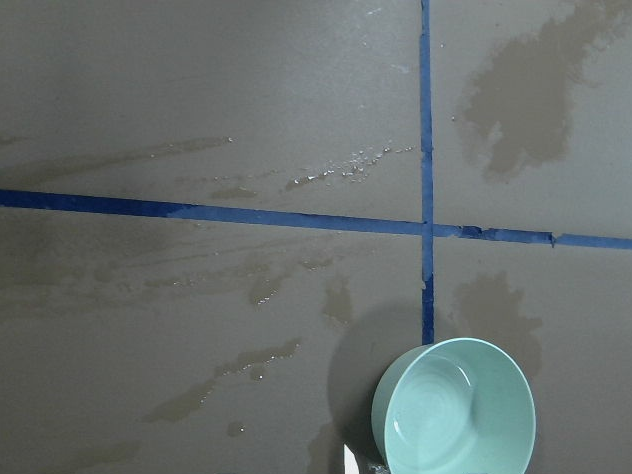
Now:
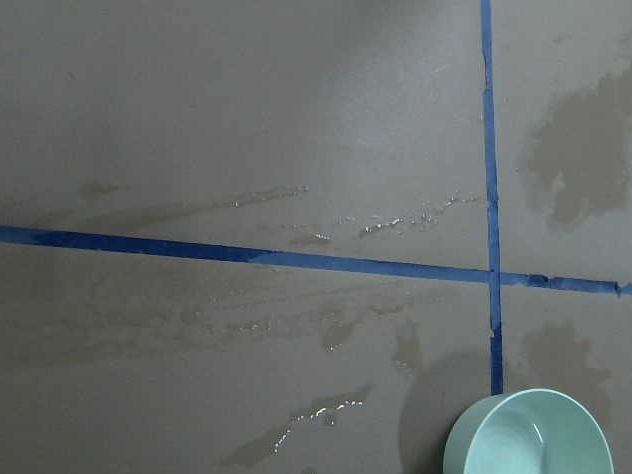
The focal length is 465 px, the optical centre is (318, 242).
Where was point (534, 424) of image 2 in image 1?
[463, 372]
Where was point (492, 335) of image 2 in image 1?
[424, 287]
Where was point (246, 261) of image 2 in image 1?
[164, 216]
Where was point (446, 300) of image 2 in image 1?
[377, 253]
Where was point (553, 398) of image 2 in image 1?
[478, 346]
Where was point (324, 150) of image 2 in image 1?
[248, 98]
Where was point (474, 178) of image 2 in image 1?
[408, 128]
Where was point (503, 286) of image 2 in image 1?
[436, 238]
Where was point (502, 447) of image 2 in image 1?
[431, 395]
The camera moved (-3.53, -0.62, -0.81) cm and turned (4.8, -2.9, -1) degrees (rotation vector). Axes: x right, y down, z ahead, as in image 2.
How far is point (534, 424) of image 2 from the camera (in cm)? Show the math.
Match in image 1: (463, 372)
Lens distortion: small
Without the rotation = (463, 372) rotated by (-4.8, 2.9, 1) degrees = (491, 421)
Shift in x = 491 - 534 = -43 px
Pixels from centre = 491 - 318 = 173 px
Depth = (focal length · move right - pixels from centre · move ahead) / shift = (465 · (-3.53) - 173 · (-0.81)) / (-43) = (-1641.45 - (-140.13)) / (-43) = -1501.32 / (-43) = 34.9 cm
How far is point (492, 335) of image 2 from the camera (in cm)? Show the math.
Match in image 1: (424, 287)
Lens distortion: small
Without the rotation = (424, 287) rotated by (-4.8, 2.9, 1) degrees = (449, 330)
Shift in x = 449 - 492 = -43 px
Pixels from centre = 449 - 318 = 131 px
Depth = (focal length · move right - pixels from centre · move ahead) / shift = (465 · (-3.53) - 131 · (-0.81)) / (-43) = (-1641.45 - (-106.11)) / (-43) = -1535.34 / (-43) = 35.7 cm
